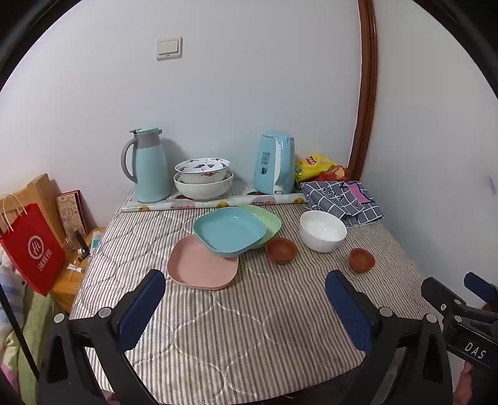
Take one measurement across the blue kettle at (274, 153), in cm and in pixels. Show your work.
True size ≈ 20.2 cm
Edge pixels: (273, 194), (275, 132)
Apparent size = sqrt((275 - 273)^2 + (194 - 132)^2) = 62 px
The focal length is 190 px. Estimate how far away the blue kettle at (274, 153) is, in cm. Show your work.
Distance from the camera = focal length * true size / apparent size = 190 * 20.2 / 62 = 61.9 cm
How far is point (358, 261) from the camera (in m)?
0.402
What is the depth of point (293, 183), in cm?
66.0
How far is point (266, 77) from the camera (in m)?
0.550
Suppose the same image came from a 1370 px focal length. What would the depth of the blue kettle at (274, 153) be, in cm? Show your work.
Distance from the camera = focal length * true size / apparent size = 1370 * 20.2 / 62 = 446.4 cm
